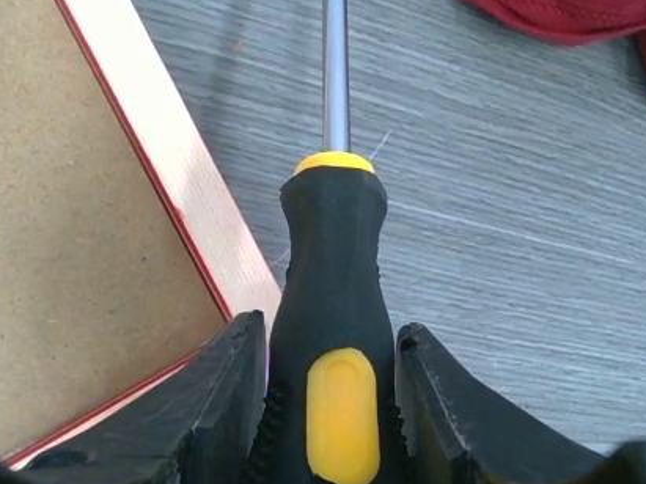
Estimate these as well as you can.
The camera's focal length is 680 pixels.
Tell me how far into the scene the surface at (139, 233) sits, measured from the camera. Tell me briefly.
The surface at (139, 233) lies at roughly 7.3in from the camera.
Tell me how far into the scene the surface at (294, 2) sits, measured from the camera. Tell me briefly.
The surface at (294, 2) lies at roughly 8.5in from the camera.
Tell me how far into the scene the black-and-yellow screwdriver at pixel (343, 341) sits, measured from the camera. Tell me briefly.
The black-and-yellow screwdriver at pixel (343, 341) lies at roughly 4.8in from the camera.
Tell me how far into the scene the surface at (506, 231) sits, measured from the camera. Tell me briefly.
The surface at (506, 231) lies at roughly 9.4in from the camera.
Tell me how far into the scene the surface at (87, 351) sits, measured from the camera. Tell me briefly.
The surface at (87, 351) lies at roughly 7.2in from the camera.
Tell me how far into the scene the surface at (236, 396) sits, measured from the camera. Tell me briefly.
The surface at (236, 396) lies at roughly 4.2in from the camera.
